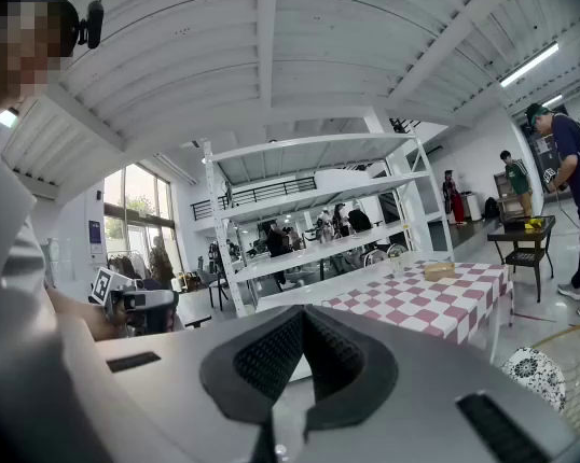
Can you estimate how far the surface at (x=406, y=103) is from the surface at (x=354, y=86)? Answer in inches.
approx. 45.3 in

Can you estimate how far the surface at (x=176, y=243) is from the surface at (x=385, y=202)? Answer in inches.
approx. 296.4 in

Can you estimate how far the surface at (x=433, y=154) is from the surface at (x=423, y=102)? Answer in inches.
approx. 105.6 in

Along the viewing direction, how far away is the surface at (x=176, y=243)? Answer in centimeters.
approx. 589.9 cm

